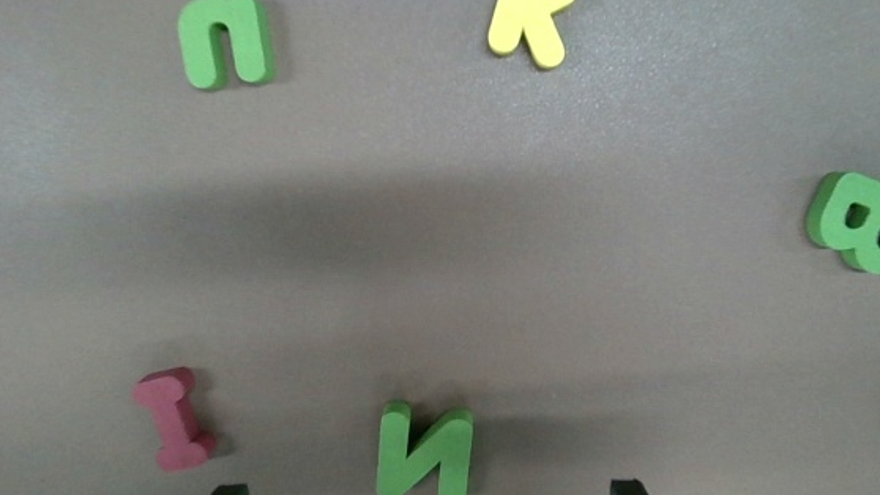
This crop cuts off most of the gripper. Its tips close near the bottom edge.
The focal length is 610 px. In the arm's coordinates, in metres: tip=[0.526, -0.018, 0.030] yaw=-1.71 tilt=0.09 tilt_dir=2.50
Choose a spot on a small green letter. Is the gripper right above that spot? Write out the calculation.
Small green letter: pixel (445, 445)
Spot straight below the gripper: (440, 439)
Offset right in the picture: about 0.002 m
Offset up in the picture: about -0.002 m
Picture right, in the arm's axes = (cos(yaw), sin(yaw)) = (cos(-1.71), sin(-1.71)) = (-0.139, -0.990)
Picture up, in the arm's axes = (-sin(yaw), cos(yaw)) = (0.990, -0.139)
Move = offset right * picture right + offset up * picture up = 0.002 * (-0.139, -0.990) + (-0.002) * (0.990, -0.139) = (-0.002, -0.002) m
Target = tip + move = (0.526, -0.018) + (-0.002, -0.002) = (0.524, -0.020) m
Length of the move = sqrt((-0.002)^2 + (-0.002)^2) = 0.003 m
Lined up (within 0.02 m)? 0.003 < 0.02, so yes
